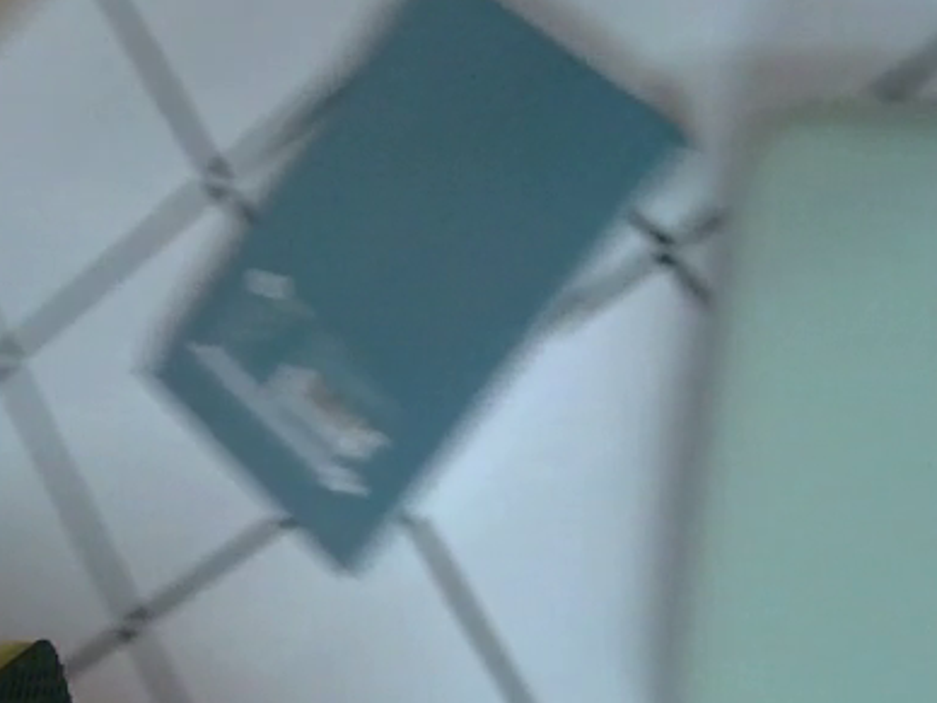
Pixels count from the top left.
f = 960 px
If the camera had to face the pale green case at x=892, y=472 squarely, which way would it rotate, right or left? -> Right.
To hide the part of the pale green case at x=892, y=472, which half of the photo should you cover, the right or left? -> Right.
